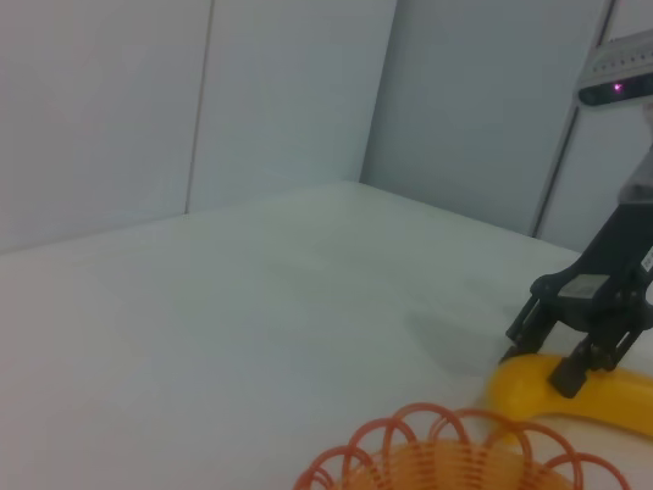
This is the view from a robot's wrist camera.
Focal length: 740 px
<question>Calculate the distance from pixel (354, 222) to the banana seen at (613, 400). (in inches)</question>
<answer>16.5</answer>
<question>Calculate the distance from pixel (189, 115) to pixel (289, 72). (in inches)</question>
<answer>6.8</answer>
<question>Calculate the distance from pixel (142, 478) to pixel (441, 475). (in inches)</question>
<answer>5.6</answer>
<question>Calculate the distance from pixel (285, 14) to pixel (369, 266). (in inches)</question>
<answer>11.4</answer>
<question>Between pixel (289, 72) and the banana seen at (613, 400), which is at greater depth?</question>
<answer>pixel (289, 72)</answer>
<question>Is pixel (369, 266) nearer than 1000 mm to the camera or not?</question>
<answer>Yes</answer>
